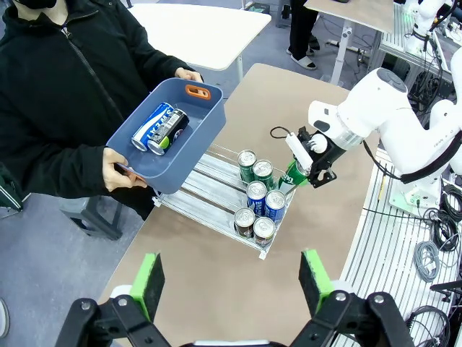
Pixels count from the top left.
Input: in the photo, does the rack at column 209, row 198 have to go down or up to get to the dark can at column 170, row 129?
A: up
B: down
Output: A
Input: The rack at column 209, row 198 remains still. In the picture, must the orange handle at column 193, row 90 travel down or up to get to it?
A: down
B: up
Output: A
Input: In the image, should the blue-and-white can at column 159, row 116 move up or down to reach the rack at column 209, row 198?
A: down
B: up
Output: A
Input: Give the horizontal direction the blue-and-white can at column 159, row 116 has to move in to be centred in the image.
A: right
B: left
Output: A
